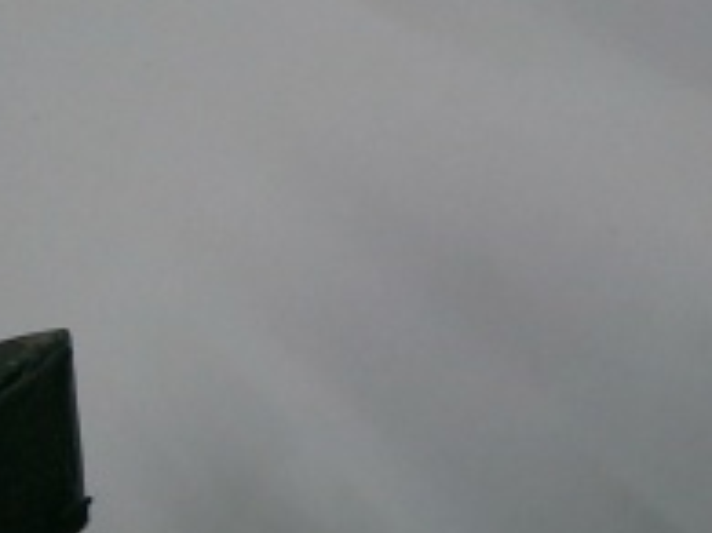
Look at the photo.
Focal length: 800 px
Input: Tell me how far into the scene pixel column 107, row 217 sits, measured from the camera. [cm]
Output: 17.5
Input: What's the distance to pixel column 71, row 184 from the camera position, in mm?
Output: 182
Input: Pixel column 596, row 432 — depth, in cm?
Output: 13.0
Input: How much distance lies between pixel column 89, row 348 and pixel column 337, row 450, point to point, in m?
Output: 0.054
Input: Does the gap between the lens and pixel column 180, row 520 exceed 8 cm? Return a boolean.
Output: True
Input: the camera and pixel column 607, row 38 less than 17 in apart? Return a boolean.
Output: True
